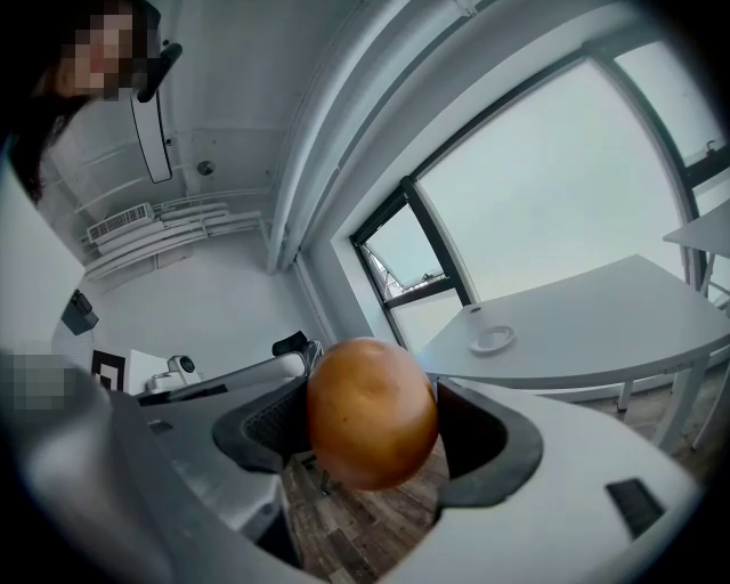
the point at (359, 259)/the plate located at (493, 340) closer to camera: the plate located at (493, 340)
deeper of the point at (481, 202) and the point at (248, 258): the point at (248, 258)
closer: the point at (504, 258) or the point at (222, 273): the point at (504, 258)
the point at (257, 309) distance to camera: 7.0 feet
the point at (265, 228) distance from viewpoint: 6.7 feet
